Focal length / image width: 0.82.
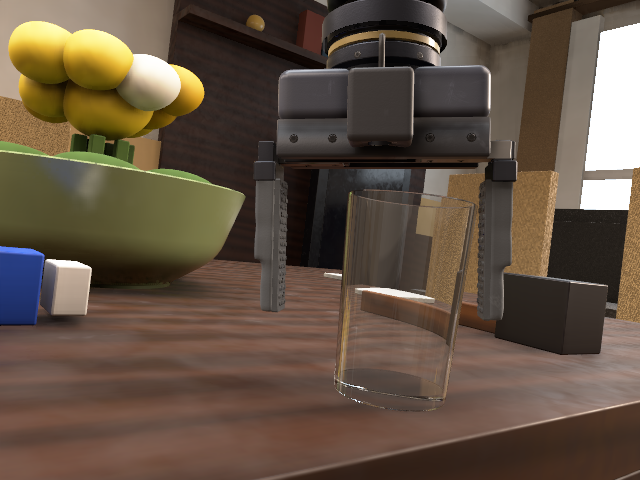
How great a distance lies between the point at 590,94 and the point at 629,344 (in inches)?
121.87

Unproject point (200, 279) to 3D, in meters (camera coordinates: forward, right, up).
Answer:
(0.836, -0.189, -0.063)

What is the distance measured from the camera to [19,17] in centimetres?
216.4

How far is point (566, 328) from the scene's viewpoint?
509mm

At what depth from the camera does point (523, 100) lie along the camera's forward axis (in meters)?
3.629

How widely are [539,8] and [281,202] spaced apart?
4119 millimetres

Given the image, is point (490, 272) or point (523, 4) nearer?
point (490, 272)

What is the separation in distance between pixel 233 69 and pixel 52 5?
814mm

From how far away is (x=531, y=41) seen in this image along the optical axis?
11.890 feet

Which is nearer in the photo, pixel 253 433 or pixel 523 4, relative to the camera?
pixel 253 433

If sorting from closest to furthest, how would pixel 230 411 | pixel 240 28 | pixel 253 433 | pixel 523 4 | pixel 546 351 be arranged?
pixel 253 433, pixel 230 411, pixel 546 351, pixel 240 28, pixel 523 4

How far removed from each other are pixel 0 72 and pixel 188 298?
2059 millimetres

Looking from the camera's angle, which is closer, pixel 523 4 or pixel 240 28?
pixel 240 28

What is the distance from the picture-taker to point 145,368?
0.955 feet

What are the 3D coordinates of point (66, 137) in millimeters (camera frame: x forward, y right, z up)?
(1781, -856, 346)

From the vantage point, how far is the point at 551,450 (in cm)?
28.9

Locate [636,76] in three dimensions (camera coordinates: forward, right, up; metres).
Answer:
(3.098, 1.858, 0.960)

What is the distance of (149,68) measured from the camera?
0.633m

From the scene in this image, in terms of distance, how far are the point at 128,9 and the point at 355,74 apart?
8.331 ft

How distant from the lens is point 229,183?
264.6 cm

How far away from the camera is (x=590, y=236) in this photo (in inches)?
102.97

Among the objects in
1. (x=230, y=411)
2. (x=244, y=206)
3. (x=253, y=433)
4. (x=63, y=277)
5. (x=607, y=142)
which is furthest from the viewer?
(x=607, y=142)

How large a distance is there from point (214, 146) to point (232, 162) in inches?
4.81
